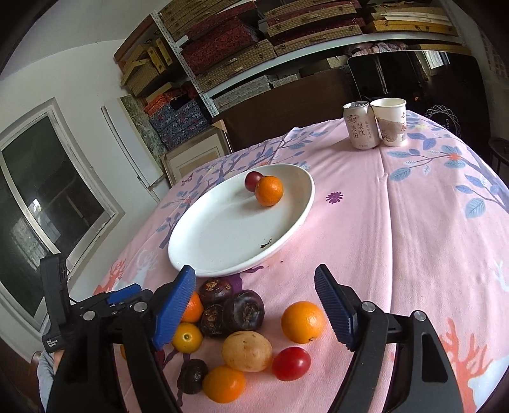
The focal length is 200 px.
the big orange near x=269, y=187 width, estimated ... 43 millimeters.
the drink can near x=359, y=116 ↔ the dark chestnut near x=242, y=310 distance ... 355 millimeters.
